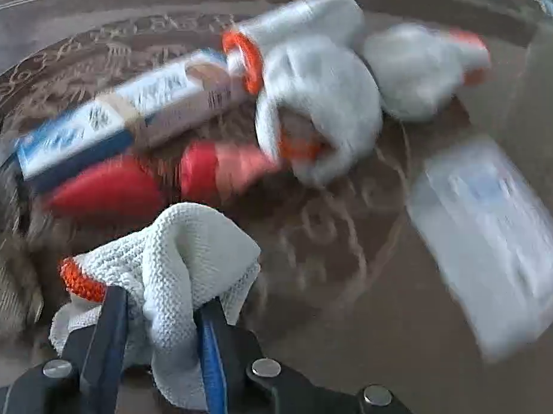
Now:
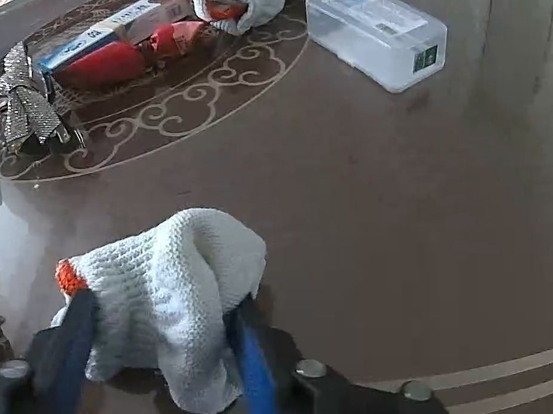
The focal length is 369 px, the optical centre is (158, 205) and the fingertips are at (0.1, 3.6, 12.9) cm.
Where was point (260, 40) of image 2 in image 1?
[338, 196]
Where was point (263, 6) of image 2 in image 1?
[356, 143]
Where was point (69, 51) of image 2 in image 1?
[58, 145]
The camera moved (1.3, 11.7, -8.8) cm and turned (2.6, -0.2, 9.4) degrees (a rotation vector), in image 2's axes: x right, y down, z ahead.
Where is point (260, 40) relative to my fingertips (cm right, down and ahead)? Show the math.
Same point in image 1: (338, 196)
Lens distortion: too large to triangulate
Depth ≈ 25.0 cm
Right of the camera ≈ 7.6 cm
Down from the camera ≈ -12.4 cm
From the fingertips = (right, down, depth) − fingertips = (7.6, -12.4, 25.0) − (0.1, 3.6, 12.9) = (7.5, -16.0, 12.1) cm
Between the fingers? no
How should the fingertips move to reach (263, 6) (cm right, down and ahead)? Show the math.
Same point in image 1: (356, 143)
Lens distortion: too large to triangulate
Depth ≈ 24.0 cm
Right of the camera ≈ 7.8 cm
Down from the camera ≈ -15.0 cm
From the fingertips = (right, down, depth) − fingertips = (7.8, -15.0, 24.0) − (0.1, 3.6, 12.9) = (7.7, -18.6, 11.1) cm
Between the fingers? no
